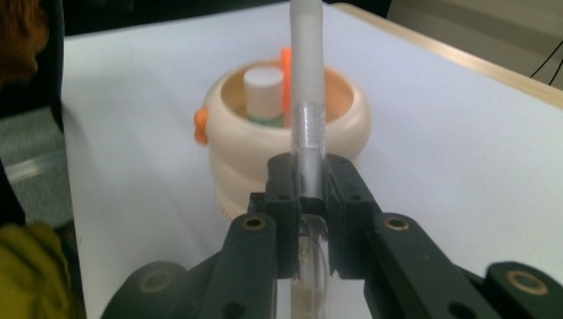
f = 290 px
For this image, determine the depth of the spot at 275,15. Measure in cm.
About 55.4 centimeters from the camera.

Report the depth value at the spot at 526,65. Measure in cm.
The camera is 122.7 centimeters from the spot at 526,65.

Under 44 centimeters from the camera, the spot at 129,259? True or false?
true

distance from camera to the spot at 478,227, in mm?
The depth is 219 millimeters.

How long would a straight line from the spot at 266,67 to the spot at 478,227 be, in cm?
Estimated: 19.9 centimeters.

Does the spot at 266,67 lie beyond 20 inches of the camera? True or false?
false

